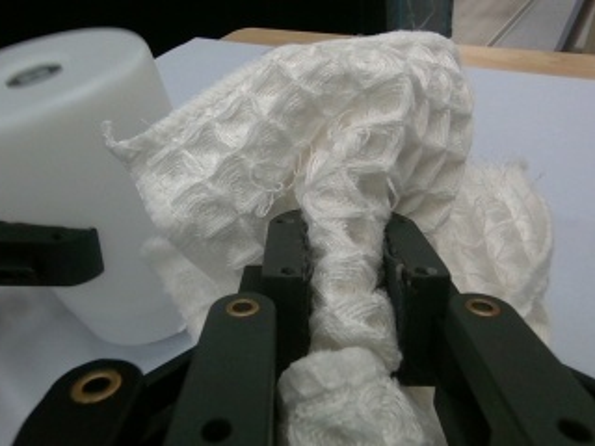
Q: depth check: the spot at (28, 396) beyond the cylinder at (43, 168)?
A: yes
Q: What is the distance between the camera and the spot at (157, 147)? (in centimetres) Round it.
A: approximately 11 cm
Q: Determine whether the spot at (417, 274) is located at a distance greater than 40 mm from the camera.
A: yes
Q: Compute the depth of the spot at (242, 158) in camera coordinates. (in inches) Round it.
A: approximately 4 in
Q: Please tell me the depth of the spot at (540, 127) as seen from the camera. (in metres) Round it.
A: approximately 0.28 m
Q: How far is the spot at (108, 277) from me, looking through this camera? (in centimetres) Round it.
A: approximately 17 cm
